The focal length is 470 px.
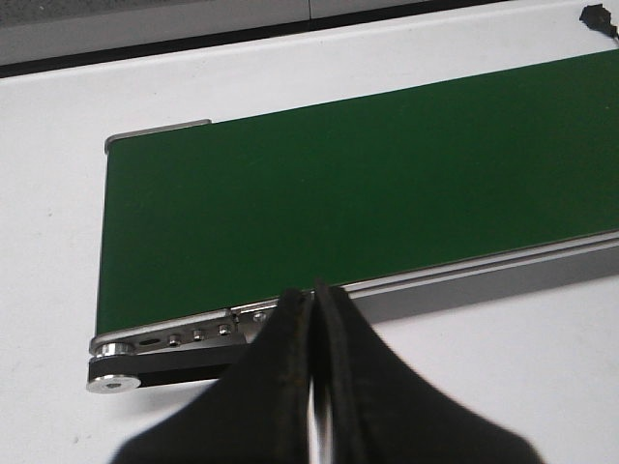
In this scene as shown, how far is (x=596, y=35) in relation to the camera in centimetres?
49.1

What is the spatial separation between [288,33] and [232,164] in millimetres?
257

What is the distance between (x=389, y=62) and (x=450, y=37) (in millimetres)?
75

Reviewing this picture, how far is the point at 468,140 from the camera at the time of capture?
0.334 m

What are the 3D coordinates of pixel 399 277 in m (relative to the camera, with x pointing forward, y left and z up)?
(0.282, -0.053, -0.040)

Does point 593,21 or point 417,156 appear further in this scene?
point 593,21

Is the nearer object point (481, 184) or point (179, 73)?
point (481, 184)

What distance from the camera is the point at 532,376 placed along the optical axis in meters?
0.309

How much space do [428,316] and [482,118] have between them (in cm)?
14.7

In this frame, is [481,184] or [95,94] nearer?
[481,184]

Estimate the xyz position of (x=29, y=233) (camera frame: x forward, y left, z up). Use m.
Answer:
(0.395, 0.232, -0.019)

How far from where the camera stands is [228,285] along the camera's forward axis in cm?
28.2

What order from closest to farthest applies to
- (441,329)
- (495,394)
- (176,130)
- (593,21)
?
1. (495,394)
2. (441,329)
3. (176,130)
4. (593,21)

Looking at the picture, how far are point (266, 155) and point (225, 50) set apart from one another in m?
0.231

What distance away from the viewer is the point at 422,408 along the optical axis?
0.067 m

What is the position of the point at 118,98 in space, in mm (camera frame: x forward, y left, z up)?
(482, 194, 114)

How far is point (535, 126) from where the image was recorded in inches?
13.29

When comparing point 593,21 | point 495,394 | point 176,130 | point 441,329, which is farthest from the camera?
point 593,21

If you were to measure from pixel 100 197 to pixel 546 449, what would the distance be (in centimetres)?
37.9

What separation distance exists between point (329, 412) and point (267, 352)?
0.051 ft

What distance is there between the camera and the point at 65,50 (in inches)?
19.97

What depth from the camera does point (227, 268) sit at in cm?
28.9

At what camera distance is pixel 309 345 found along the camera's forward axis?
9.6 centimetres
